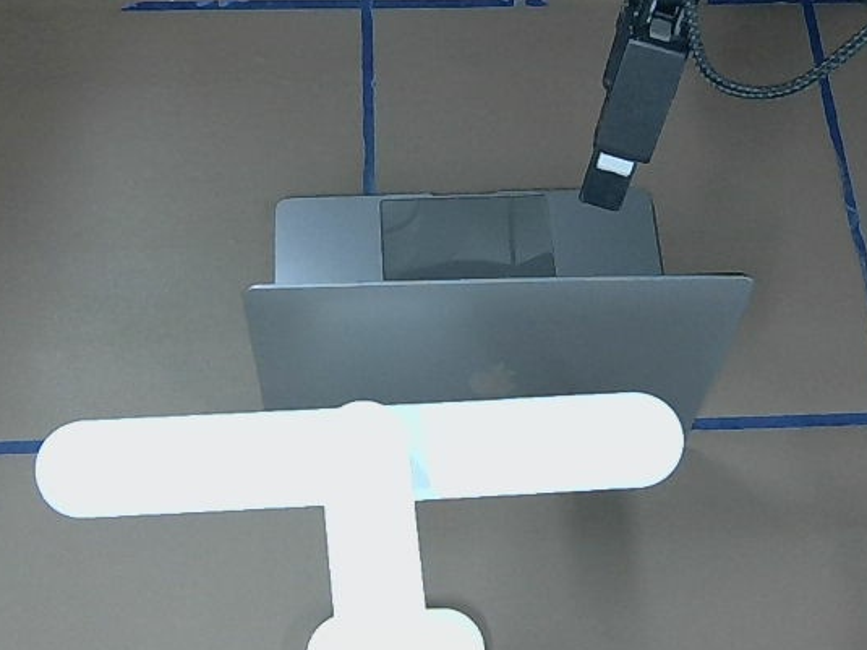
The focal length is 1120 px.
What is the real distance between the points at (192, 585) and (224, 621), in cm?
3.4
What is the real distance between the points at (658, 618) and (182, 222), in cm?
47.6
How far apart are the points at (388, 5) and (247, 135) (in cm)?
18.1
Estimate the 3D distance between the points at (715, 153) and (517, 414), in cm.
53.7
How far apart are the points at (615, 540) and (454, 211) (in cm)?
28.7
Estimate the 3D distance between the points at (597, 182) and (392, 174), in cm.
39.8
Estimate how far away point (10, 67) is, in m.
0.956
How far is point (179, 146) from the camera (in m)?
0.930
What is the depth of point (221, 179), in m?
0.916
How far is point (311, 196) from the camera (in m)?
0.916
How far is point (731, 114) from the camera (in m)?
0.967
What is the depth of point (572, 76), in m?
0.974
